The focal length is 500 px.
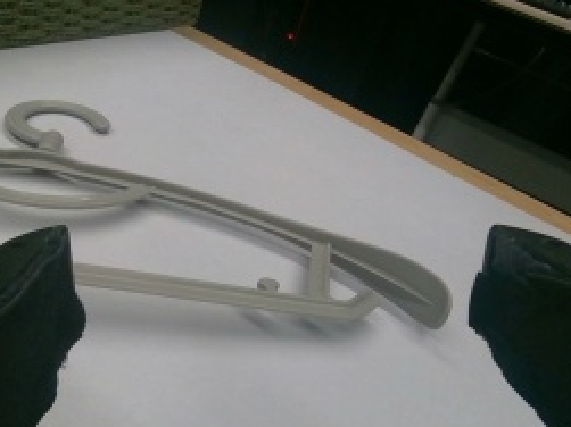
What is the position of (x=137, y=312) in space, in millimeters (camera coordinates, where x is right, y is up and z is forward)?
(-65, -44, 212)

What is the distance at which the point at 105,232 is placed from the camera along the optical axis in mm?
245

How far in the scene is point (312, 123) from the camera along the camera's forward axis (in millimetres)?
455

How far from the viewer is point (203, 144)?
1.164 ft

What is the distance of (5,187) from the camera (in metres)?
0.245

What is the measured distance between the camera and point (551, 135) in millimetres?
1698

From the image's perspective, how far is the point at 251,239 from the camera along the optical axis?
28.3 cm

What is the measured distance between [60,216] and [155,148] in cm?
10.0

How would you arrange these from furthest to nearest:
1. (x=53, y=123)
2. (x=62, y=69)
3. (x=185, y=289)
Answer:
1. (x=62, y=69)
2. (x=53, y=123)
3. (x=185, y=289)

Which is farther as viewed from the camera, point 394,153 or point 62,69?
point 394,153

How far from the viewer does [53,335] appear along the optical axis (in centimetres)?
7.8

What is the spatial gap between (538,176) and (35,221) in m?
1.760

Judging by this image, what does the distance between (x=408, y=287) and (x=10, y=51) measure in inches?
13.56

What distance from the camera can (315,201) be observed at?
0.343 m

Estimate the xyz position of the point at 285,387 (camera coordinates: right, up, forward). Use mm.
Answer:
(0, -73, 209)

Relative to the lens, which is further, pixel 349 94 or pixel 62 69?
pixel 349 94

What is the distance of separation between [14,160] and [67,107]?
3.24 inches

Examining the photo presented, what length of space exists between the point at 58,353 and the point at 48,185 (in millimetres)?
204

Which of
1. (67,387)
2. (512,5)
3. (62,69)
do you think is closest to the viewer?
(67,387)

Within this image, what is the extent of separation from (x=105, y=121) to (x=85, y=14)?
163mm

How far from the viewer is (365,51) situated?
6.095 ft

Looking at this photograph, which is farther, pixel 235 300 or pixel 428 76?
pixel 428 76

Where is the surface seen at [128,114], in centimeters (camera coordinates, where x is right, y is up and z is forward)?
(-11.5, 7.2, 35.2)
